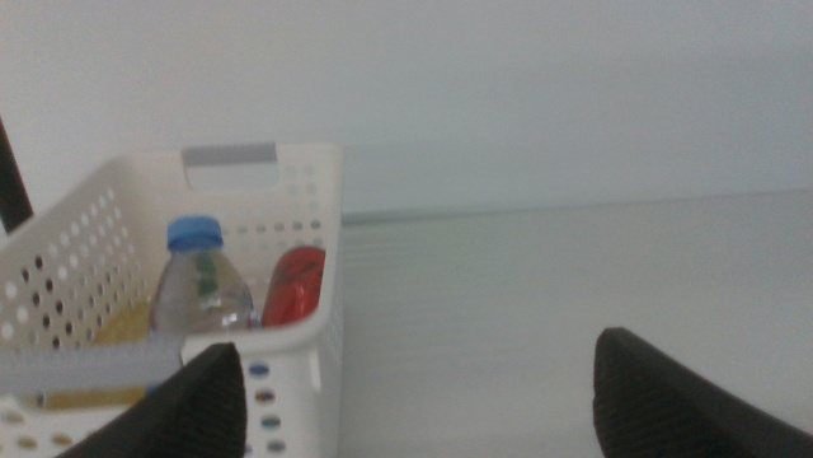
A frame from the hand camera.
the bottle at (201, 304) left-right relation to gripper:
left
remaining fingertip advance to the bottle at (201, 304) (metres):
0.226
